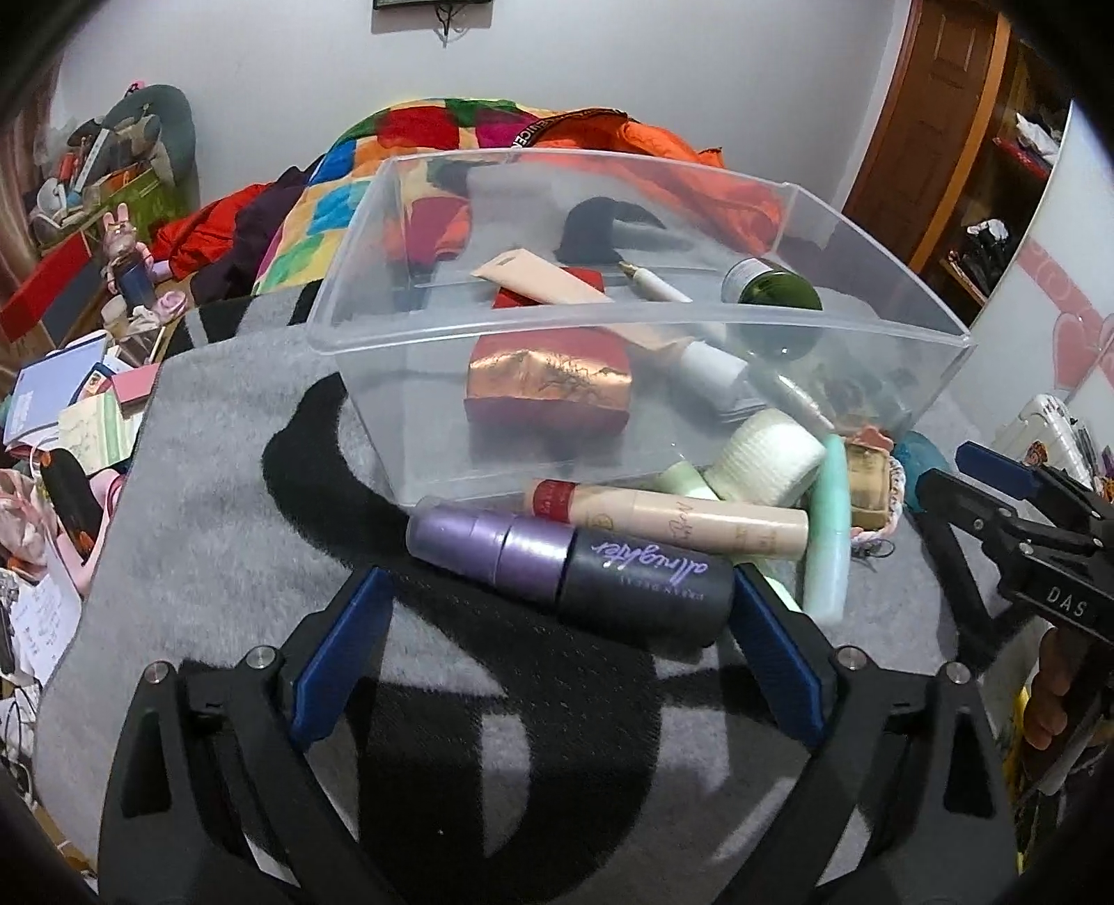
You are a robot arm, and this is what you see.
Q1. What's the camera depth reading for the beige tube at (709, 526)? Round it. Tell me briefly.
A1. About 4 inches from the camera.

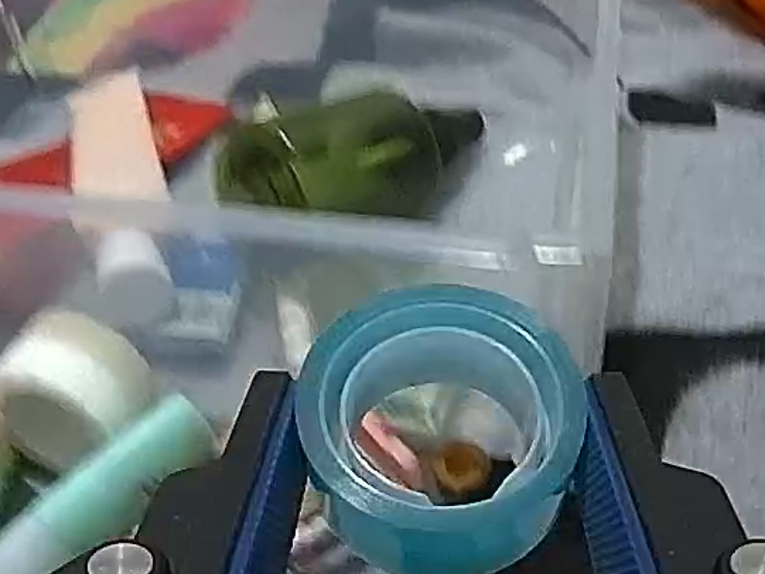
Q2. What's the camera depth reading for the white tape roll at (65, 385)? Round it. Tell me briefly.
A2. About 7 inches from the camera.

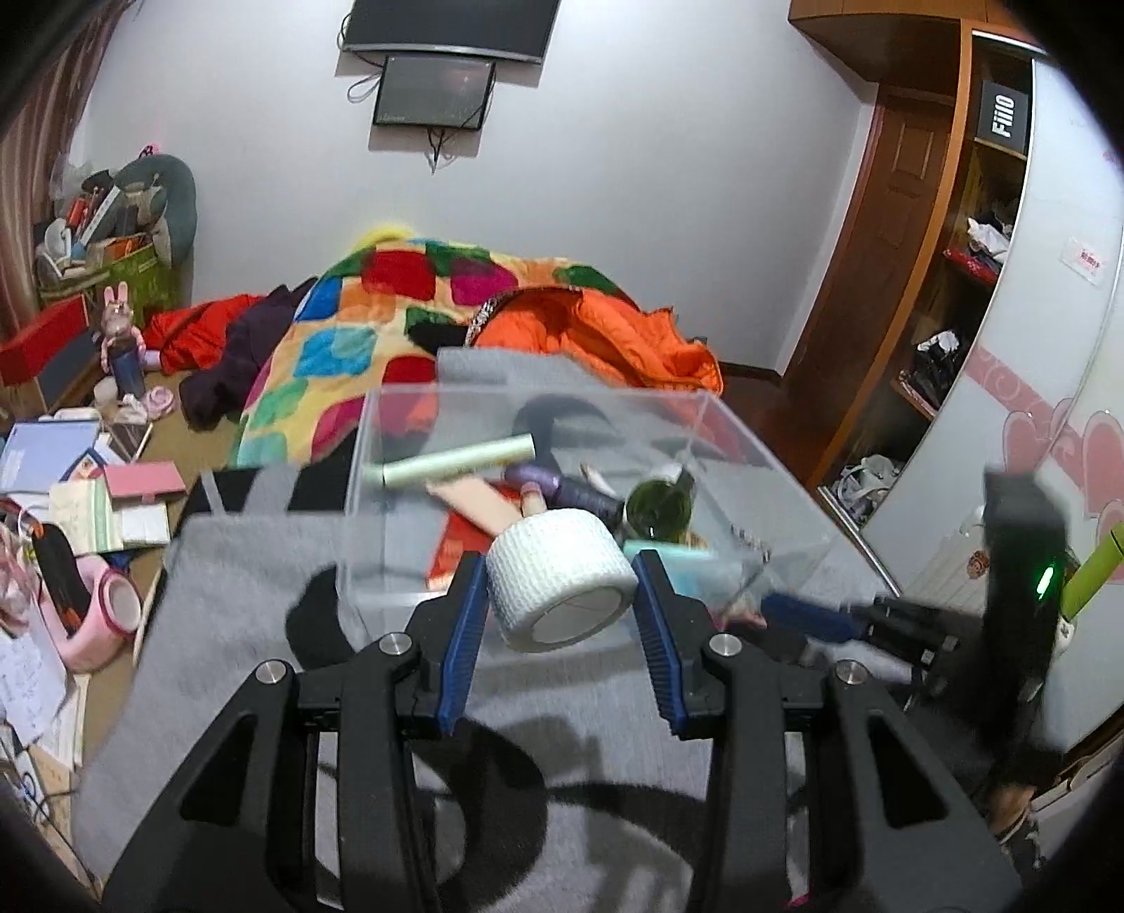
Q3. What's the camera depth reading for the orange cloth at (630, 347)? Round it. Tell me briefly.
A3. About 22 inches from the camera.

